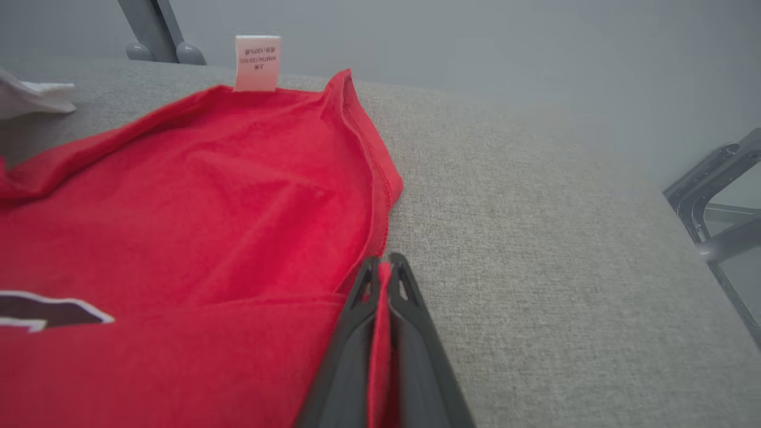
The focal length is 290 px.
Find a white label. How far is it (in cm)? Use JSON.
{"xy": [257, 63], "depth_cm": 15.1}
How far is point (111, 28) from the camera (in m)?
0.409
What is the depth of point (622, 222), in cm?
16.8
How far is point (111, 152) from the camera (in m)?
0.129
